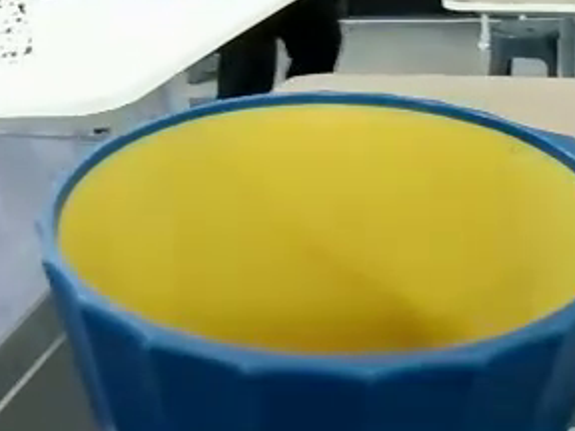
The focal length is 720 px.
range to the point at column 552, row 104:
48.1 cm.
the point at column 480, row 396 observed depth:
6.4 cm.
depth to the point at column 318, row 86:
57.1 cm.
